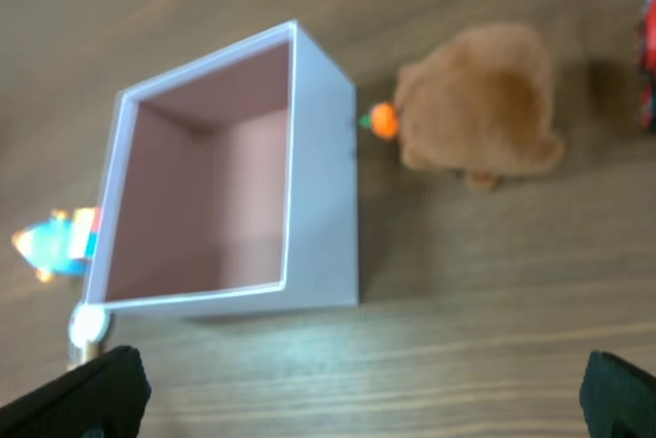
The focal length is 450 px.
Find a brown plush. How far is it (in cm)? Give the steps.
Location: (473, 95)
Endpoints: (399, 118), (552, 99)
Apparent size = √((552 - 399)² + (118 - 99)²) = 154 px
Actual size ≈ 9.1 cm
Distance = focal length · actual size / apparent size = 450 · 9.1 / 154 = 26.6 cm
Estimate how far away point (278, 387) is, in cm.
34.5
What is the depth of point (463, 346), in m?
0.29
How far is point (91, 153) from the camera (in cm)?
56.4
